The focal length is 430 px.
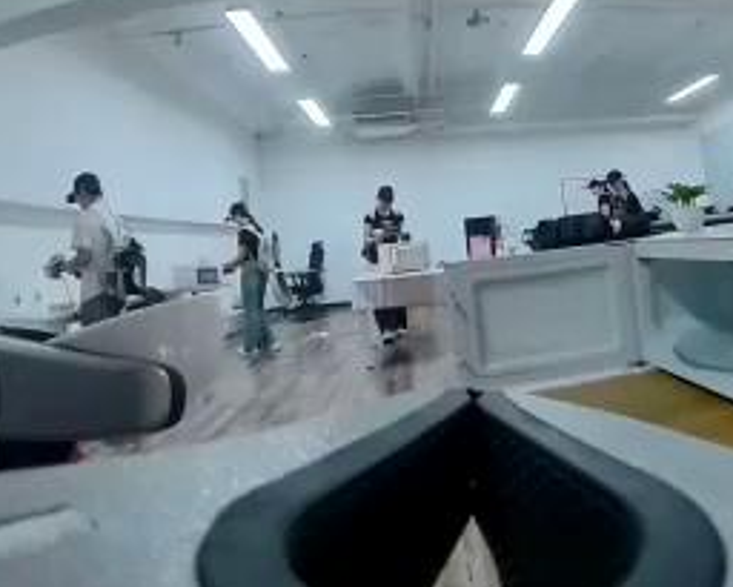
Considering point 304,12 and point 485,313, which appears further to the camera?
point 304,12

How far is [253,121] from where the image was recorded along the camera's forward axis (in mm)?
5298

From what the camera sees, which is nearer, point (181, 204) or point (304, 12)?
point (304, 12)

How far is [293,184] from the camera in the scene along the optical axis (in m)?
5.547

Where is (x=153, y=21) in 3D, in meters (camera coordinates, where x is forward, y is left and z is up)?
(3.303, 2.015, 2.231)

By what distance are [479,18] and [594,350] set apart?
11.456 feet

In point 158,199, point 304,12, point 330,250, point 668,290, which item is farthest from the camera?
point 330,250

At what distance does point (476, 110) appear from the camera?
16.310 feet

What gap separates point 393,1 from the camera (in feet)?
11.091

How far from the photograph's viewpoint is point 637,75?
4.162 meters

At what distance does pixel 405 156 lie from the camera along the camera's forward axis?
5.243m

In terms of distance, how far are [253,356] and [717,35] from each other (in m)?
6.285

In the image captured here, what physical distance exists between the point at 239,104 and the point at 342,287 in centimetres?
261.7

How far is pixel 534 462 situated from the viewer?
3.40 inches

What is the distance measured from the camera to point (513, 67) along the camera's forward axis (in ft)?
14.663

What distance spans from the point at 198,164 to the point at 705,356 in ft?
16.984

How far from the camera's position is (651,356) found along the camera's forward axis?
720 mm

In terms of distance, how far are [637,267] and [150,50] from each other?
4711mm

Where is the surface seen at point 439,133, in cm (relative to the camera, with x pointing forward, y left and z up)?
(513.1, -87.0, 199.9)

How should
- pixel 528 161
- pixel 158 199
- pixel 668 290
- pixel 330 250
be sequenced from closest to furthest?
pixel 668 290 < pixel 158 199 < pixel 528 161 < pixel 330 250

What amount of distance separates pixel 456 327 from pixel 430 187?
4716mm

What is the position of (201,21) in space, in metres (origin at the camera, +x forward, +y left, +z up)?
(3.367, 1.581, 2.277)

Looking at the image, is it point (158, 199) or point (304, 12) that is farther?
point (158, 199)
